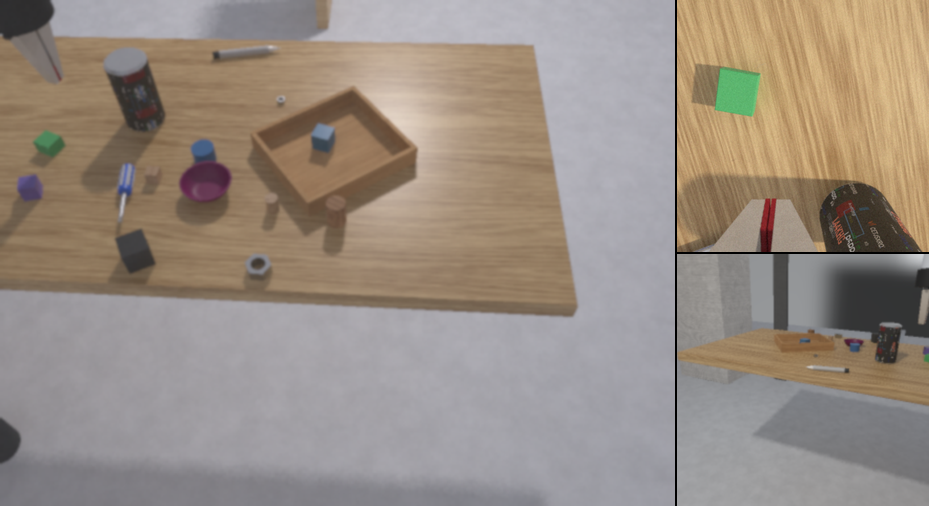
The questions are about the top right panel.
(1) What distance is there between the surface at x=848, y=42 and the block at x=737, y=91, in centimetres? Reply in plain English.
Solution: Approximately 9.9 centimetres.
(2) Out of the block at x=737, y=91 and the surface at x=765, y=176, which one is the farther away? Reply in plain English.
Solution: The surface at x=765, y=176 sits farther back.
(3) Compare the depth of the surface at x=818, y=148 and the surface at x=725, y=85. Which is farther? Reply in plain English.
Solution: the surface at x=818, y=148
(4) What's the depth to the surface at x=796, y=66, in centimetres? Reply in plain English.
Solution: 25.0 centimetres.
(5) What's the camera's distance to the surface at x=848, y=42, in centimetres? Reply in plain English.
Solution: Roughly 24.8 centimetres from the viewpoint.
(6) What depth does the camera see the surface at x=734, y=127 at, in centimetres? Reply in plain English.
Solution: 26.0 centimetres.
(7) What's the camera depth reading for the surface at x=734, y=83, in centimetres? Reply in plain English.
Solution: 22.8 centimetres or so.
